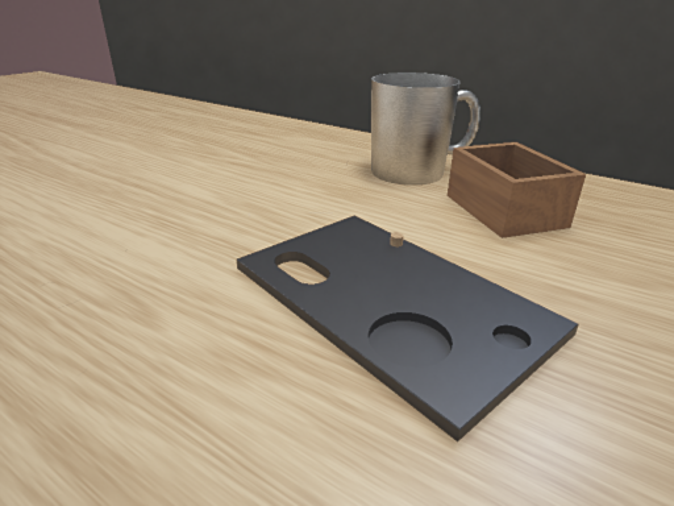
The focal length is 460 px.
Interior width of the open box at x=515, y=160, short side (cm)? About 5.5cm.
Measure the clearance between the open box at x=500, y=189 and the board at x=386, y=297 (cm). About 7.2cm.
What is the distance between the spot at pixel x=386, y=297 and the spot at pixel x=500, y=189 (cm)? About 14.7cm.
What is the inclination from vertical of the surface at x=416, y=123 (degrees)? About 2°.
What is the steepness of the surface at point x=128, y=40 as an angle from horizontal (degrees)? About 90°.
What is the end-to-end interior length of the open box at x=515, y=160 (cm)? About 7.8cm.
